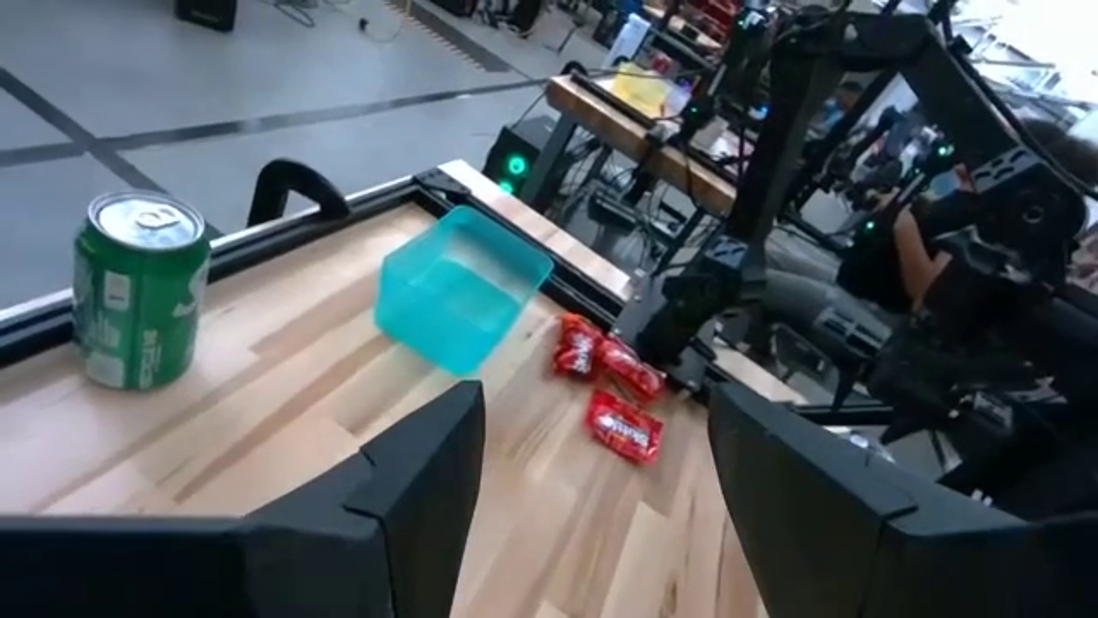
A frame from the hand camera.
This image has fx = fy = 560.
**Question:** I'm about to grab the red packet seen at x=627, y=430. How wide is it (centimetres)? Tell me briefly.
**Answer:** The real-world width of the red packet seen at x=627, y=430 is close to 8.0 centimetres.

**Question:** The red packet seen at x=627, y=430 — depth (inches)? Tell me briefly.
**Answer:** The z-distance from the camera to the red packet seen at x=627, y=430 is 22.2 inches.

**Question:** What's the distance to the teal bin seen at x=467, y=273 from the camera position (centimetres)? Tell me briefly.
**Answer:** Along the camera's viewing axis, the teal bin seen at x=467, y=273 is 65.3 centimetres out.

